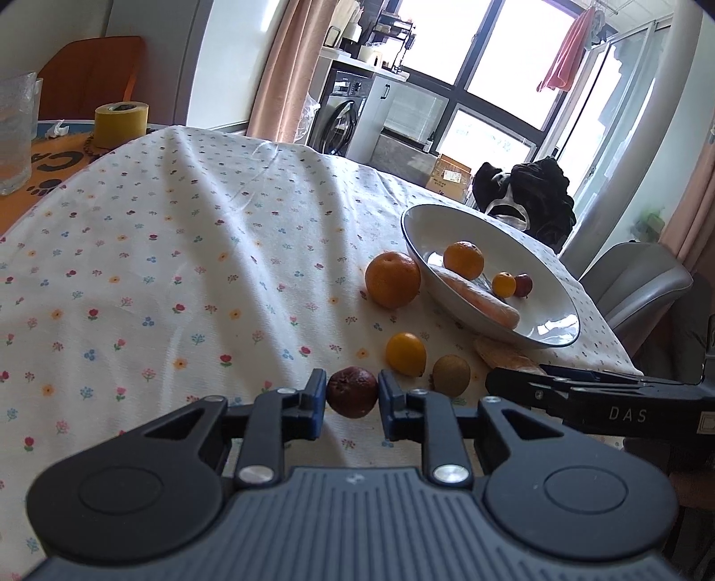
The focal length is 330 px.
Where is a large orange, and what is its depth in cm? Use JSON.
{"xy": [393, 277], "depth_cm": 23.5}
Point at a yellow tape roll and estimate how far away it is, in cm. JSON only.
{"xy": [120, 124], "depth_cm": 30.2}
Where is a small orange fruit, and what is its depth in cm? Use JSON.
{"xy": [463, 259], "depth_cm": 29.3}
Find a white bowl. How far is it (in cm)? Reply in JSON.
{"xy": [549, 321], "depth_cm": 29.6}
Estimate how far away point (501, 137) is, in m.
2.370
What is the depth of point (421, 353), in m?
0.201
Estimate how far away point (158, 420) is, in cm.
7.4
